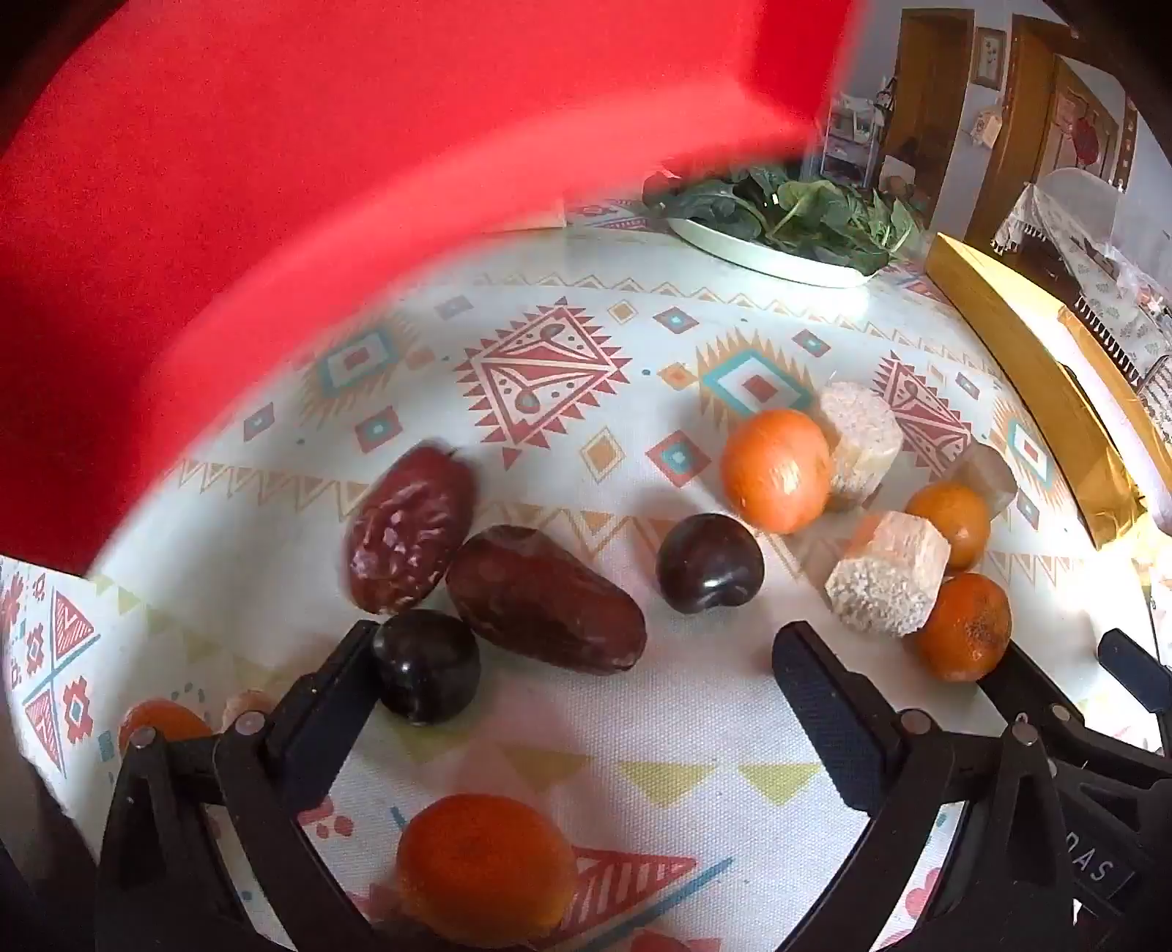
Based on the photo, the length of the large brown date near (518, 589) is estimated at 1.8 inches.
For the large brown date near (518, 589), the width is 1.0 inches.
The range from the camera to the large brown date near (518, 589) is 3.6 inches.
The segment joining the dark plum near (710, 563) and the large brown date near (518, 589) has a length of 1.8 inches.
